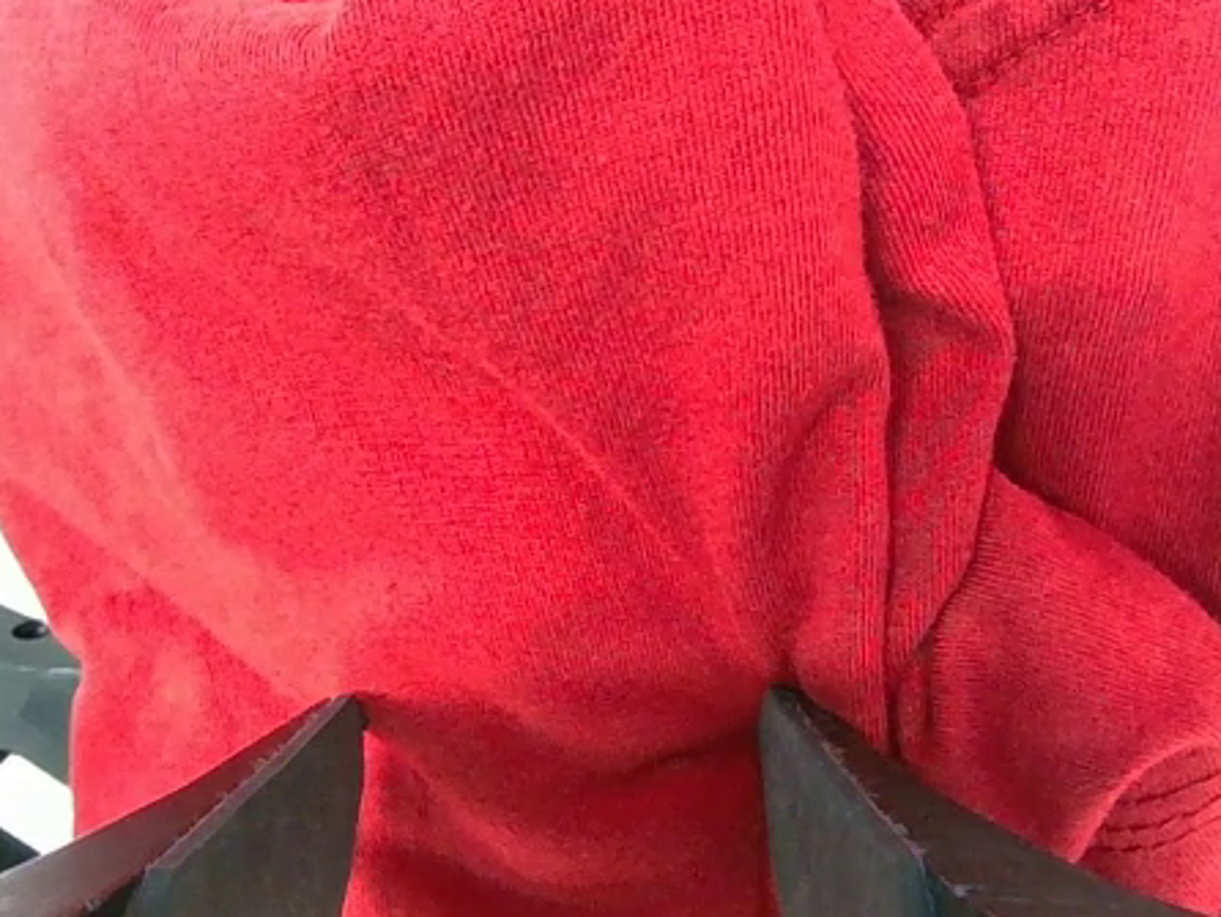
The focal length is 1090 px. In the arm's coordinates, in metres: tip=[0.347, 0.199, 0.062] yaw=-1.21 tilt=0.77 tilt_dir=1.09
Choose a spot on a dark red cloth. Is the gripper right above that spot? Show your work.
Dark red cloth: at (543, 332)
Where the gripper would land: (561, 719)
Offset right in the picture ≈ 0.010 m
Offset up in the picture ≈ 0.054 m
Picture right, in the arm's axes = (cos(yaw), sin(yaw)) = (cos(-1.21), sin(-1.21)) = (0.353, -0.936)
Picture up, in the arm's axes = (-sin(yaw), cos(yaw)) = (0.936, 0.353)
Move = offset right · picture right + offset up · picture up = 0.010 · (0.353, -0.936) + 0.054 · (0.936, 0.353) = (0.054, 0.010) m
Target = tip + move = (0.347, 0.199) + (0.054, 0.010) = (0.401, 0.209) m
Length of the move = √(0.054² + 0.010²) = 0.055 m
Lined up (within 0.02 m)? 0.055 ≥ 0.02, so no
